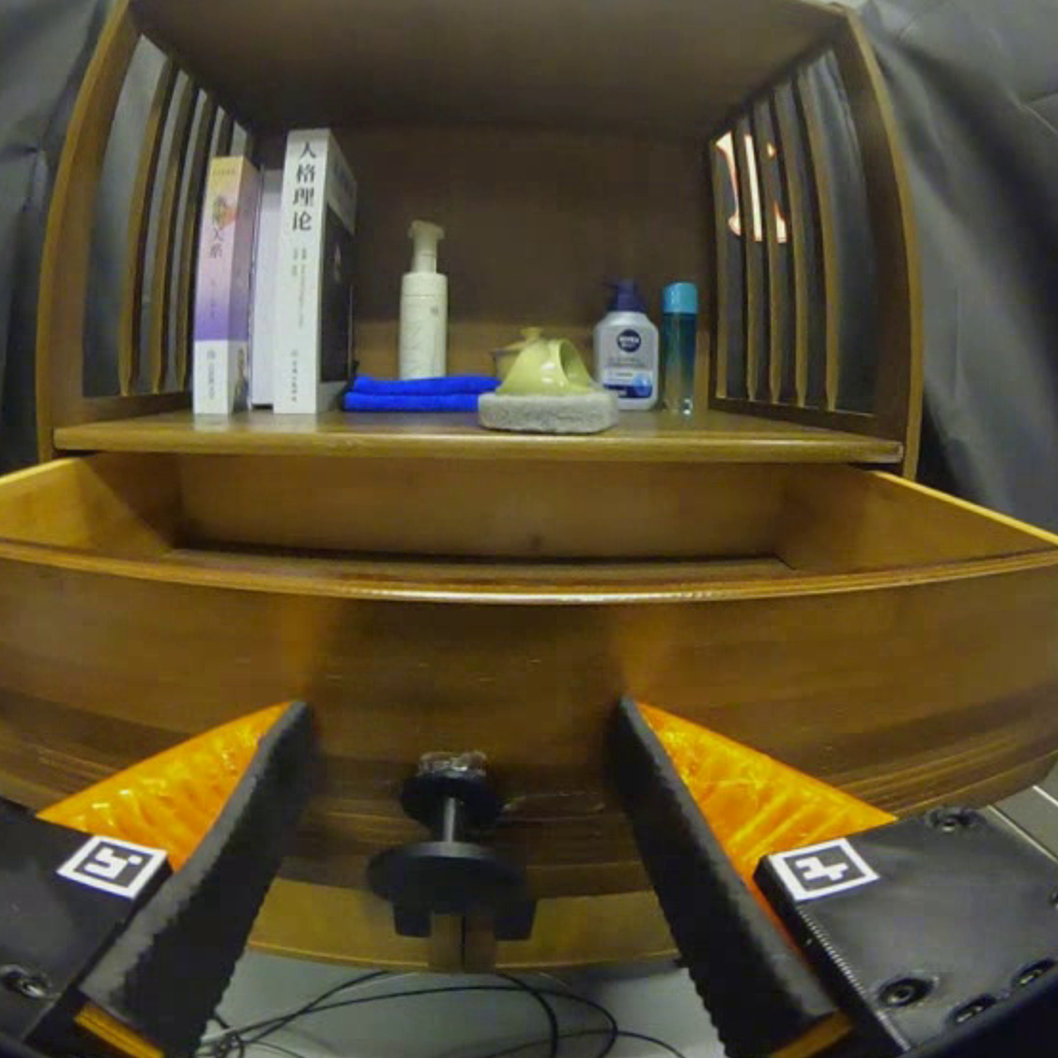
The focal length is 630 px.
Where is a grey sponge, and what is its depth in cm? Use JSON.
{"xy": [511, 410], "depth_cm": 34.8}
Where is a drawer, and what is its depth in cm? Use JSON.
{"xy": [111, 597], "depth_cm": 14.1}
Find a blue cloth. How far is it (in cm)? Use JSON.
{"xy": [442, 381], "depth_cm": 51.9}
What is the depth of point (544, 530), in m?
0.46
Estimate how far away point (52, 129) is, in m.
0.74
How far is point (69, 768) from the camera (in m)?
0.15
